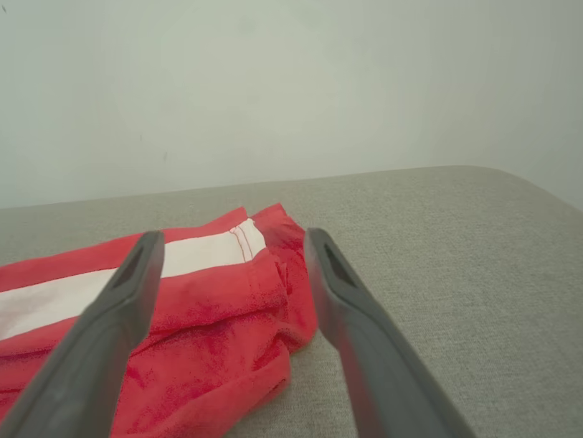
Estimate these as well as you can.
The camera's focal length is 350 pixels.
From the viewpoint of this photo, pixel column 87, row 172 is 58.3 cm away.
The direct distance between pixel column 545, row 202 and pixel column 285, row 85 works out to 37.7 cm.
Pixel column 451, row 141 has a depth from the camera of 63.8 cm.
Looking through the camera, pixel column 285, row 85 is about 56.7 cm away.
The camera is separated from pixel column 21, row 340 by 18.3 cm.
